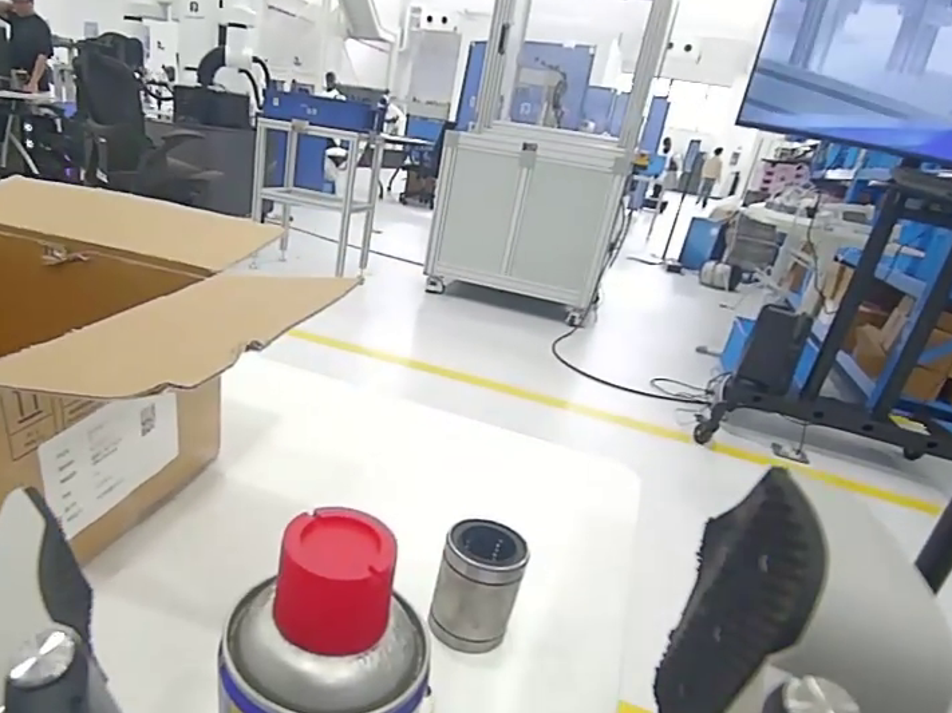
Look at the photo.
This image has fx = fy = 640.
[request] For someone standing behind the camera and facing the same way, is the red cap at 338,555 to their left or right of the cylinder at 498,561?
[reply] Left
[request] A helper must lay a rope straight from the camera to one object. Which requires the shortest rope, the red cap at 338,555 or the cylinder at 498,561?
[reply] The red cap
[request] Suppose a depth-based mist overlay is applied to the picture. Which of the red cap at 338,555 or the cylinder at 498,561 would be hidden less by the mist?
[reply] The red cap
